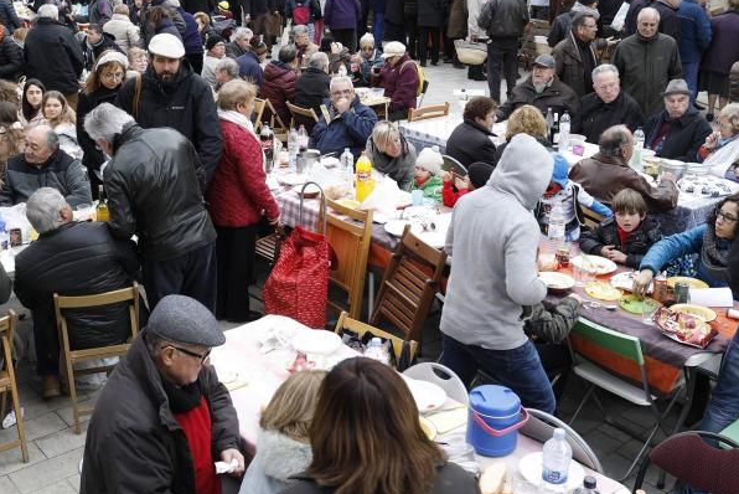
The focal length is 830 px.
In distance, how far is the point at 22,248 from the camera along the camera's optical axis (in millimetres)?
4618

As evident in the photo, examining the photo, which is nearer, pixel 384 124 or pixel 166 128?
pixel 166 128

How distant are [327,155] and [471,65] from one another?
6258mm

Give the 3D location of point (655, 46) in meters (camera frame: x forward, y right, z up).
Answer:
(7.31, 2.47, 1.74)

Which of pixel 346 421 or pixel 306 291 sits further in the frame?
pixel 306 291

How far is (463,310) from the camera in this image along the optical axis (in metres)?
3.65

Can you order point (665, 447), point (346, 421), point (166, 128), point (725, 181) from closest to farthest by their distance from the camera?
point (346, 421)
point (665, 447)
point (166, 128)
point (725, 181)

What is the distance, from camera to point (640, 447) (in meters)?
4.45

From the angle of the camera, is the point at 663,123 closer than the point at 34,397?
No

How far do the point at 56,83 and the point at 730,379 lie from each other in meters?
6.53

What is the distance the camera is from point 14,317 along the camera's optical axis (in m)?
3.95

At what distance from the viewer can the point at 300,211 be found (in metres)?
5.50

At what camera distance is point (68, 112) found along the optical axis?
6.71m

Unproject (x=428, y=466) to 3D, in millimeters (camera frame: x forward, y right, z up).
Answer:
(1828, 126, -474)

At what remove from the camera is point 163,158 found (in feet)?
14.7

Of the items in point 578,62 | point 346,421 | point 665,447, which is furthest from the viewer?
point 578,62

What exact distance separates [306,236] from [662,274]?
2005 mm

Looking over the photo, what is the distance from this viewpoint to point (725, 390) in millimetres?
3807

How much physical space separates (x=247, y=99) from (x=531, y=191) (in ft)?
8.04

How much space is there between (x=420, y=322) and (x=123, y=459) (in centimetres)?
220

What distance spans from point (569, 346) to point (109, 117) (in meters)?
2.77

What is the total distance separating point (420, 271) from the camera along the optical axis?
460 centimetres

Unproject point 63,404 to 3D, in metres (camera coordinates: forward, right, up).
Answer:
(4.72, -1.77, -0.91)
